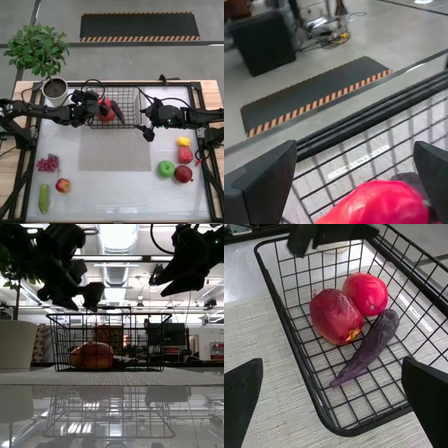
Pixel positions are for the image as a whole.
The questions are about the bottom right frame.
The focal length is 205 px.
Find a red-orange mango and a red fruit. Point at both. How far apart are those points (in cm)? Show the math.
Red-orange mango: at (335, 316), depth: about 29.2 cm
Red fruit: at (366, 292), depth: about 31.2 cm
Gap in the image plane: about 6.2 cm
Depth gap = 31.2 - 29.2 = 2.0 cm
Straight-line distance = sqrt(gap in the image plane^2 + depth gap^2) = sqrt(6.2^2 + 2.0^2) = 6.5 cm
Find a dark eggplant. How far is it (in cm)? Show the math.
Pixel: (368, 347)
Edge pixels: (359, 346), (375, 358)
Size in pixels = sqrt((375 - 359)^2 + (358 - 346)^2) = 20 px
Real size: about 2.9 cm
Depth = focal length * real size / size in pixels = 205 * 2.9 / 20 = 29.7 cm
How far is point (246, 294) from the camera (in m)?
0.404
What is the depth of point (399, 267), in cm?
44.8
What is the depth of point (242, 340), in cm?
33.6
